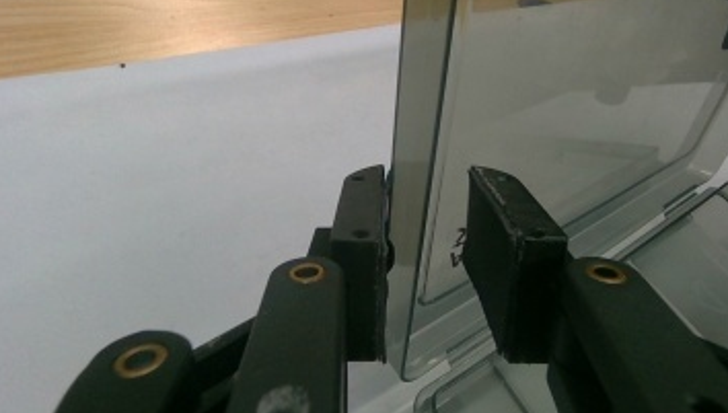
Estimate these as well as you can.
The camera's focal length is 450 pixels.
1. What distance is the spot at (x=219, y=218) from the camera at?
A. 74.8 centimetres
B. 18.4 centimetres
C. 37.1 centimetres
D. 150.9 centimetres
B.
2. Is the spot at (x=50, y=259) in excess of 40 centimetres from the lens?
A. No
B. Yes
A.
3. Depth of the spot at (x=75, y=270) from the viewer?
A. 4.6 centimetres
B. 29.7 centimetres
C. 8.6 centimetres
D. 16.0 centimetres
D.
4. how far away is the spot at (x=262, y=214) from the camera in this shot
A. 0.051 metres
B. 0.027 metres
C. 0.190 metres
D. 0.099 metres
C.
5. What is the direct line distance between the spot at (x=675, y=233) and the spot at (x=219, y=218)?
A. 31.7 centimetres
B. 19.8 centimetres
B.
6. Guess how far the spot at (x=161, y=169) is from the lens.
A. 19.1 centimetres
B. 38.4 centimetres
A.
